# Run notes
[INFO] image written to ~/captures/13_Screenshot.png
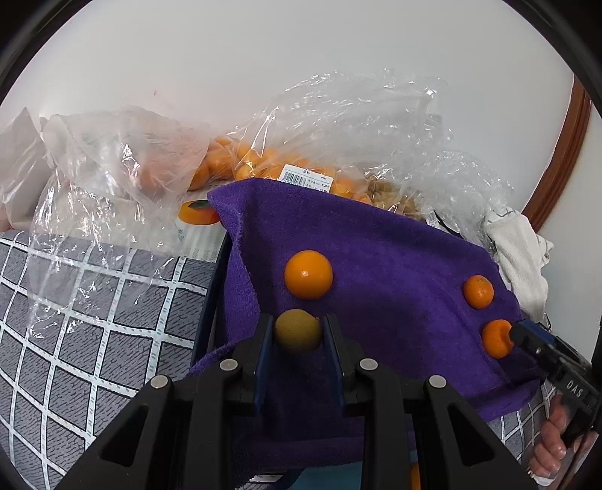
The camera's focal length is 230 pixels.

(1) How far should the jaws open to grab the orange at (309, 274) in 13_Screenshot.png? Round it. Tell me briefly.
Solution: The orange at (309, 274) in 13_Screenshot.png measures 3 centimetres across.
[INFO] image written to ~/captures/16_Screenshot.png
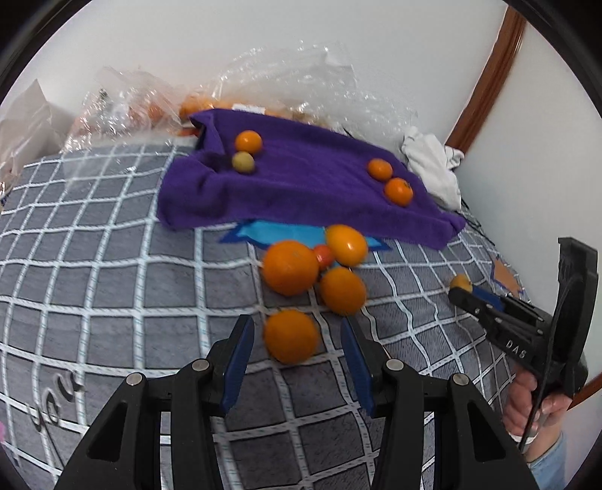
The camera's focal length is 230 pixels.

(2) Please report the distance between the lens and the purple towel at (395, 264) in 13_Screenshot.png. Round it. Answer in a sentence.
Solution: The camera is separated from the purple towel at (395, 264) in 13_Screenshot.png by 22 centimetres.
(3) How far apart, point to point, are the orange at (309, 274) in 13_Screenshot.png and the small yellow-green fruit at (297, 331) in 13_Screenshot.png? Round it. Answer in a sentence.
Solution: The distance of the orange at (309, 274) in 13_Screenshot.png from the small yellow-green fruit at (297, 331) in 13_Screenshot.png is about 5 centimetres.
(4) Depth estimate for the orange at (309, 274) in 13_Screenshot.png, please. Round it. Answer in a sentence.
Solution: From the lens, the orange at (309, 274) in 13_Screenshot.png is about 15 centimetres away.
